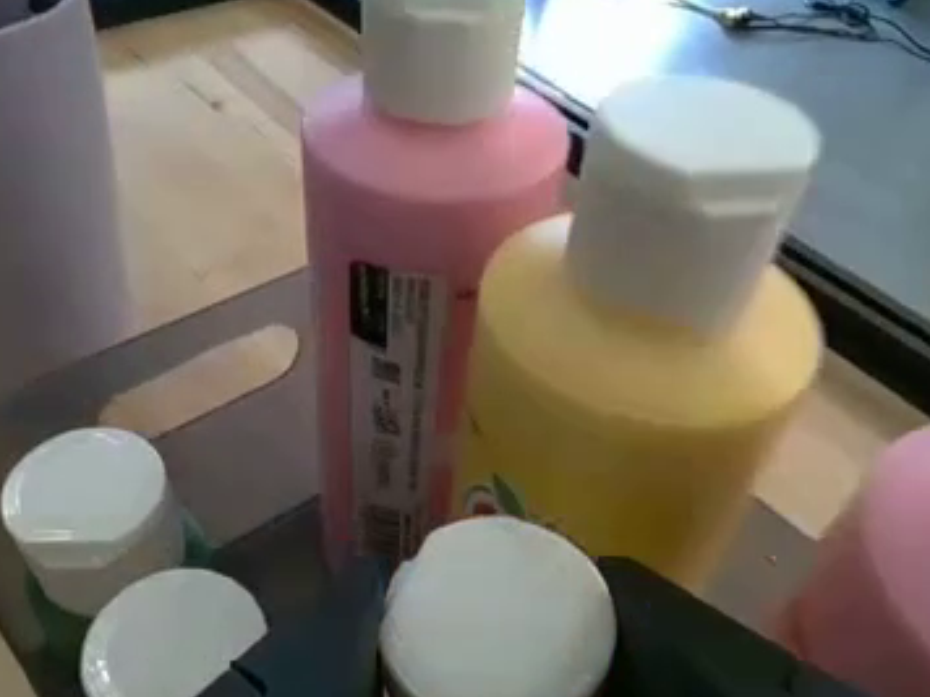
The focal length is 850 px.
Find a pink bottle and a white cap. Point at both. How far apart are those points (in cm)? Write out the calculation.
Pink bottle: at (432, 142), depth ≈ 14.0 cm
White cap: at (698, 144), depth ≈ 9.7 cm
Offset across the image ≈ 3.4 cm
Depth offset = 14.0 - 9.7 = 4.3 cm
Distance = sqrt(offset across the image^2 + depth offset^2) = sqrt(3.4^2 + 4.3^2) = 5.5 cm
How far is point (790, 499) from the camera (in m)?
0.278
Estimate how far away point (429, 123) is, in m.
0.141
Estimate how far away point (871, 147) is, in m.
2.143
